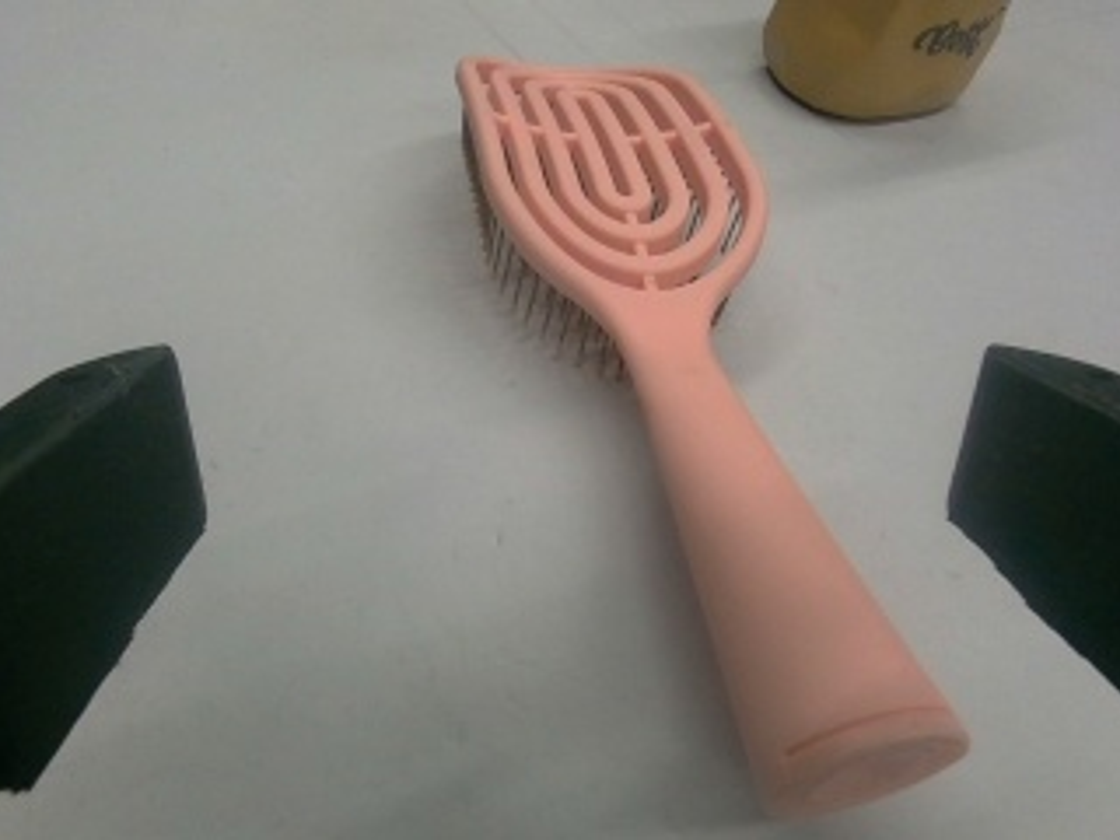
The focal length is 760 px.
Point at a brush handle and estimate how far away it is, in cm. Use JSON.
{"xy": [845, 719], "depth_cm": 10.6}
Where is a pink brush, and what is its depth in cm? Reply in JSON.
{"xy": [614, 169], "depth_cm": 19.8}
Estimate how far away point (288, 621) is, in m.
0.143
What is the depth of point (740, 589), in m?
0.125
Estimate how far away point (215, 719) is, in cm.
13.1
